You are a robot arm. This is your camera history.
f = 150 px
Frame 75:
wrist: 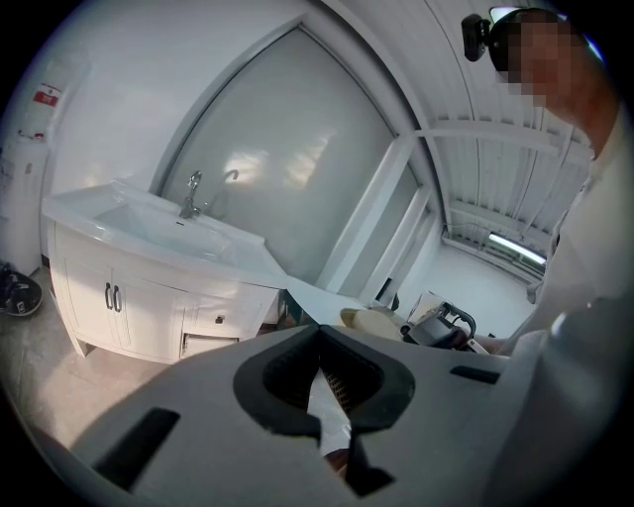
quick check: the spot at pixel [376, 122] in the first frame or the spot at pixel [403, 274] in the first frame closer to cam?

The spot at pixel [376, 122] in the first frame.

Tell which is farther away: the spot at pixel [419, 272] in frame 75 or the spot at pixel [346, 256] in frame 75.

The spot at pixel [419, 272] in frame 75.

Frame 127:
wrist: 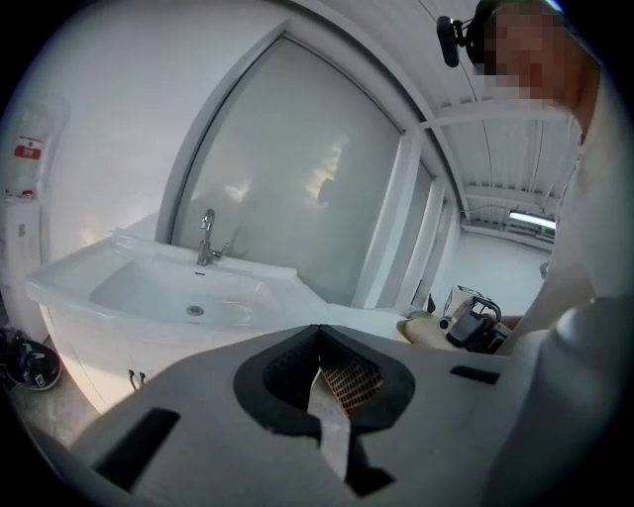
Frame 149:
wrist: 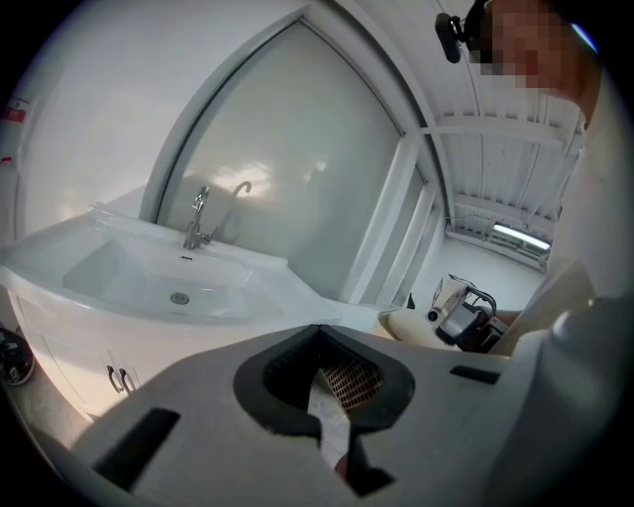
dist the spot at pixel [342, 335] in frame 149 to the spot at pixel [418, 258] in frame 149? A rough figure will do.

3.2 m.

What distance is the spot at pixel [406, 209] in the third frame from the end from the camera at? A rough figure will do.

2.1 m.

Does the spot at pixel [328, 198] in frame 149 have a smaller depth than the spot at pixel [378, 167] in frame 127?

Yep.

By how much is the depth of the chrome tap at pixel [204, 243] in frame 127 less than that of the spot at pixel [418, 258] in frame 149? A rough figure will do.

2.1 m.

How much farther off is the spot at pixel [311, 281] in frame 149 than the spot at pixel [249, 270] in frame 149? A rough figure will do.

0.6 m.

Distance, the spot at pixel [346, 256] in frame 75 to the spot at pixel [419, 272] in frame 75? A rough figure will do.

2.6 m.

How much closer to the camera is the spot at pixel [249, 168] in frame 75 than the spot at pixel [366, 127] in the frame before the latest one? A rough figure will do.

0.2 m.

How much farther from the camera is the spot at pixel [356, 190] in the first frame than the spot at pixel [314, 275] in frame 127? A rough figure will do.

0.3 m.

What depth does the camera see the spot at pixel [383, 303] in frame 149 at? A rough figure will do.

2.1 m.

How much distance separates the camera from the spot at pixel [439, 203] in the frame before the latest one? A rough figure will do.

1.8 m.

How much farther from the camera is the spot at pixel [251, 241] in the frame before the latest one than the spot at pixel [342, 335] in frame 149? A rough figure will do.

0.8 m.

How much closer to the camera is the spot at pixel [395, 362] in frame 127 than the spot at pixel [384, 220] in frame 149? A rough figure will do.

1.3 m.

